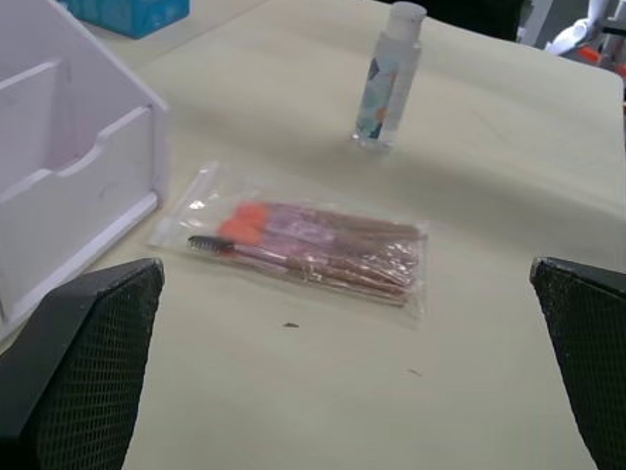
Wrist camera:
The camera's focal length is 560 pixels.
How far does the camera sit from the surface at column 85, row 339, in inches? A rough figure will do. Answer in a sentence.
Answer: It's roughly 3 inches from the lens.
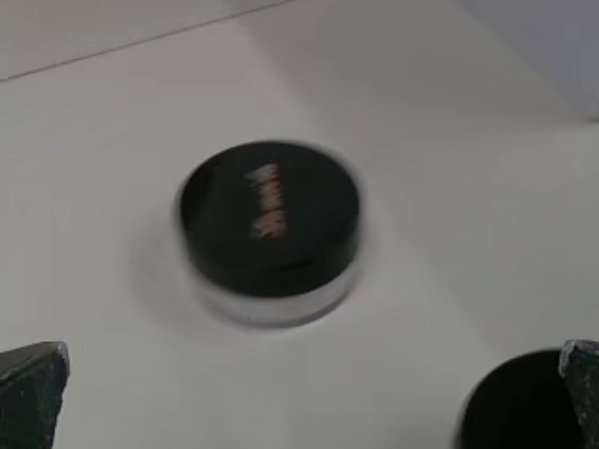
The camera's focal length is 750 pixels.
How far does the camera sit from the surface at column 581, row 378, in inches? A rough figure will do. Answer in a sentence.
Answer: It's roughly 4 inches from the lens.
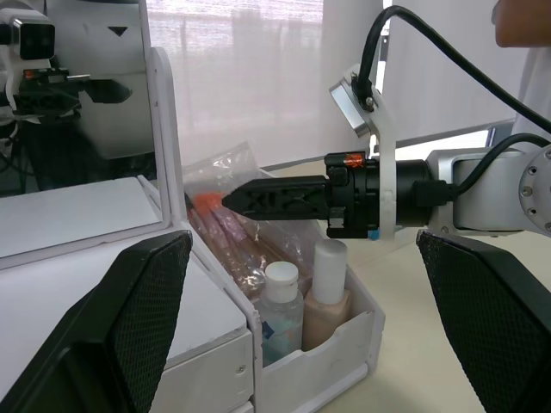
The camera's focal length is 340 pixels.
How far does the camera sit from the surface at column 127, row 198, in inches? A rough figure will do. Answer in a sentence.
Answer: It's roughly 10 inches from the lens.
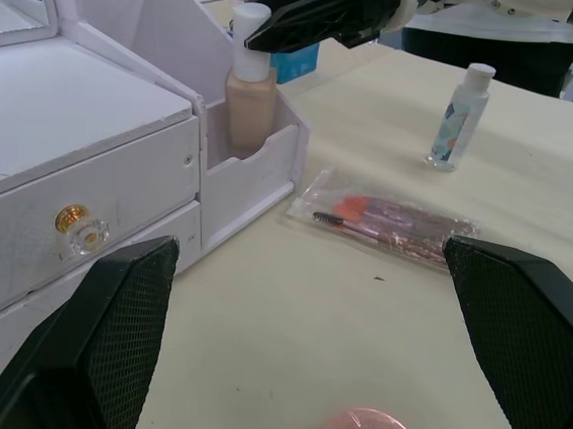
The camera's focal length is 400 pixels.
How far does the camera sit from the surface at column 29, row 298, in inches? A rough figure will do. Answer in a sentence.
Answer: It's roughly 6 inches from the lens.
